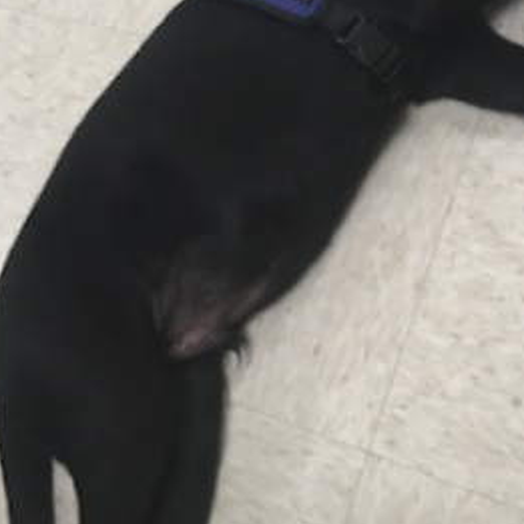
(1) Give the true size of the black buckle on vest along its longest axis. Answer in cm. No need to be exact.
Solution: 6 centimeters.
(2) For this image, determine the depth of the black buckle on vest. Answer in cm. No need to be exact.
Solution: 108 centimeters.
